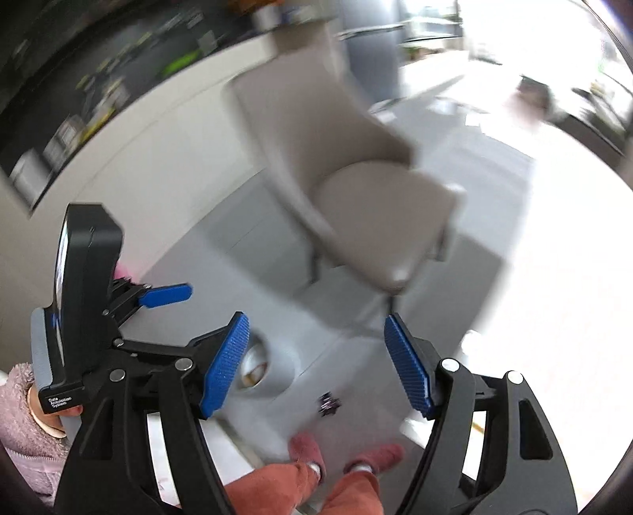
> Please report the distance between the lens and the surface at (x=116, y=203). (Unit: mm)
988
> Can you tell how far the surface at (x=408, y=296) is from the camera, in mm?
947
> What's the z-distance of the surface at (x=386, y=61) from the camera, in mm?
1537
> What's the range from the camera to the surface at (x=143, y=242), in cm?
124.5
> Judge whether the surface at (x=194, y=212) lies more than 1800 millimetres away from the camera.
No.
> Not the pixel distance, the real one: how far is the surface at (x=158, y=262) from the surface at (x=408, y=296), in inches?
59.1
